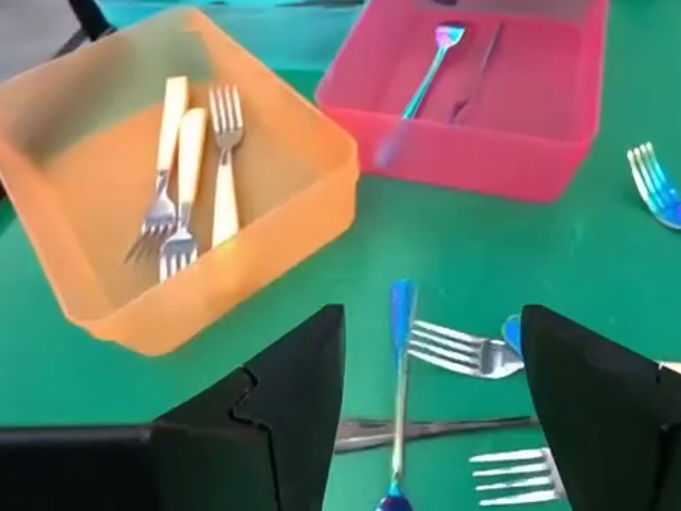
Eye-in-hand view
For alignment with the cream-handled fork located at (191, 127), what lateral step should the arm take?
17.3 cm left

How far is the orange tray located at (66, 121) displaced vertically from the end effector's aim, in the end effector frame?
1.0 cm up

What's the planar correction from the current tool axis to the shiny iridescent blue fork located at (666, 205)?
18.2 cm right, then 3.8 cm down

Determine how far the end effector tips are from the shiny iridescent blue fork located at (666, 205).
29.9 cm

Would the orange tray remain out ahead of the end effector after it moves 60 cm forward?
No

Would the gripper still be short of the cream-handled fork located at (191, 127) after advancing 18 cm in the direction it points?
Yes

